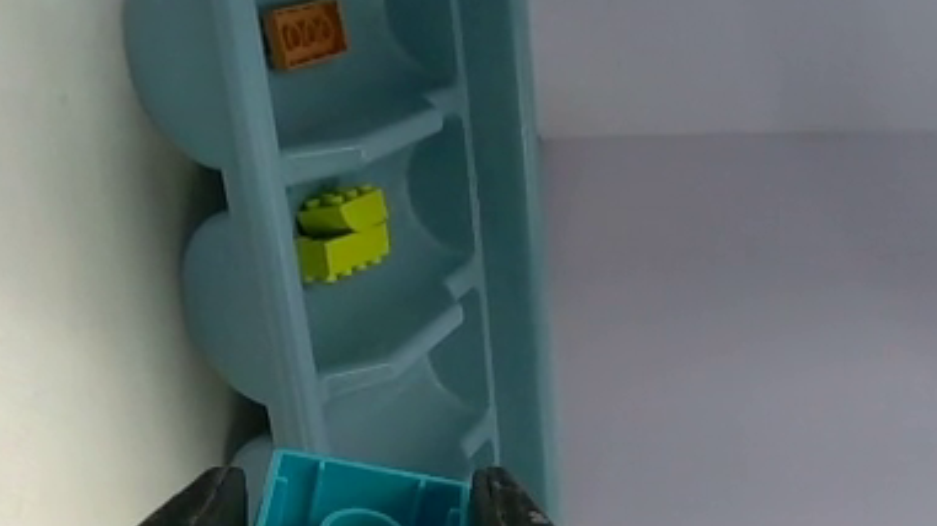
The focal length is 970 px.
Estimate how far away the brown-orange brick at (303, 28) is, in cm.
52.5
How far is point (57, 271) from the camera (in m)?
0.422
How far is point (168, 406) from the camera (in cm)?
49.3
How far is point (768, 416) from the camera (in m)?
0.762
